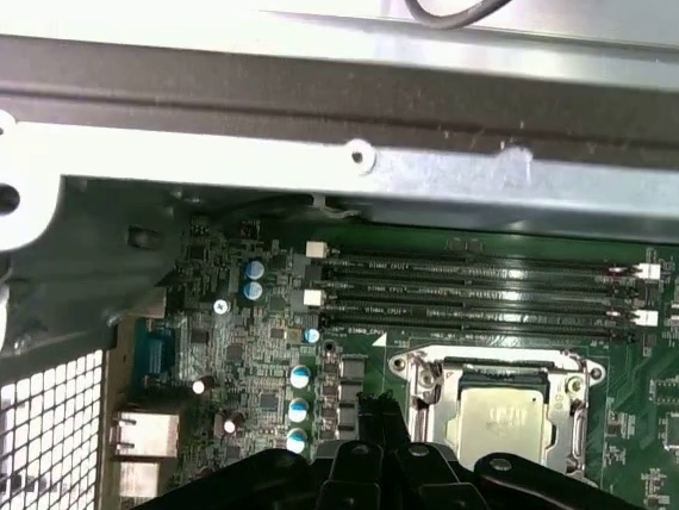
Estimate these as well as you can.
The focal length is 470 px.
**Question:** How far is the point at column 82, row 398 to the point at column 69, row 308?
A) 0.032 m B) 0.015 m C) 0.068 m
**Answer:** C) 0.068 m

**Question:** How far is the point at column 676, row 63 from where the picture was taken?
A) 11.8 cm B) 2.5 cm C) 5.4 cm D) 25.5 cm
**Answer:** D) 25.5 cm

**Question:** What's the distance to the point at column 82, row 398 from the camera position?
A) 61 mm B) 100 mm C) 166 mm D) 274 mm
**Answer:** C) 166 mm

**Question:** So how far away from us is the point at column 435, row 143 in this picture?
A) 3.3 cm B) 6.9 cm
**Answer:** B) 6.9 cm

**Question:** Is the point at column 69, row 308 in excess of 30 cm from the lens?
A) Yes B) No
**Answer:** B) No

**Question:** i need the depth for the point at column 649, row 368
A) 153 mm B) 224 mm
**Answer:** B) 224 mm

